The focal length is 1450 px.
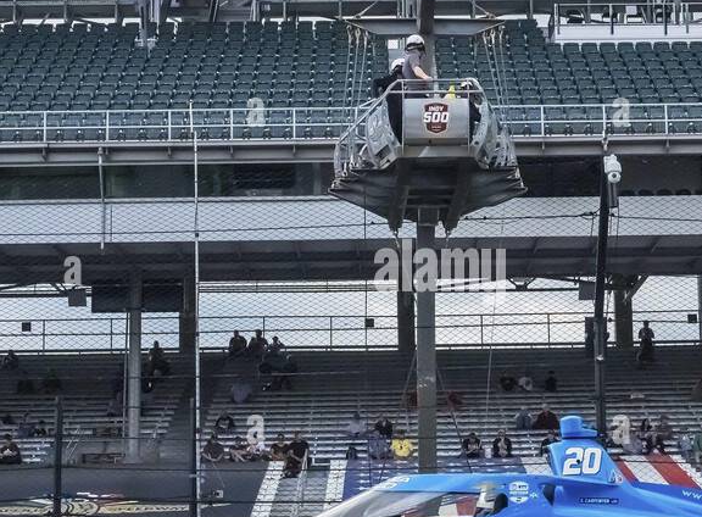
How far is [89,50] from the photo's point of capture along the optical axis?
30295mm

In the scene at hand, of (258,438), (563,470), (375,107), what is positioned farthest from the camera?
(258,438)

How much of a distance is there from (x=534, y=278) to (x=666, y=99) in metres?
4.01

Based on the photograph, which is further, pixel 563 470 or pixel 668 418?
pixel 668 418

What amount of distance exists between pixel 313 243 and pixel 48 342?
5.30 m

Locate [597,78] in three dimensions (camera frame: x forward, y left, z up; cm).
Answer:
(2746, -467, 340)

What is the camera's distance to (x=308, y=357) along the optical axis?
25.4m

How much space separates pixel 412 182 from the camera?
15586mm

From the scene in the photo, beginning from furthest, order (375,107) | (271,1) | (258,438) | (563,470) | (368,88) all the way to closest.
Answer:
(271,1) → (368,88) → (258,438) → (375,107) → (563,470)

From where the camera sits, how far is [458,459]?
1998 centimetres

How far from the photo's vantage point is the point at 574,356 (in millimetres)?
24588

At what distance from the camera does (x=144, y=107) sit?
26182 millimetres

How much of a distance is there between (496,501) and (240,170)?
16359 mm

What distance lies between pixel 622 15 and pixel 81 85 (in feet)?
38.5

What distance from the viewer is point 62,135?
25.0 m

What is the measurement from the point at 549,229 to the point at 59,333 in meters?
8.55

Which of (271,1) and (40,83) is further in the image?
(271,1)

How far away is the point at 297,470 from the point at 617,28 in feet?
50.2

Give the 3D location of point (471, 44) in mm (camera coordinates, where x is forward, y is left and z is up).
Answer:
(29856, -2462, 4363)

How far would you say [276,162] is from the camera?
956 inches

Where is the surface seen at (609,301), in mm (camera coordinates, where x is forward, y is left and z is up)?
(26842, -4823, -803)

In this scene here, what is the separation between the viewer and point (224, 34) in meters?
31.2

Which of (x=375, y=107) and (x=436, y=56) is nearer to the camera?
(x=375, y=107)
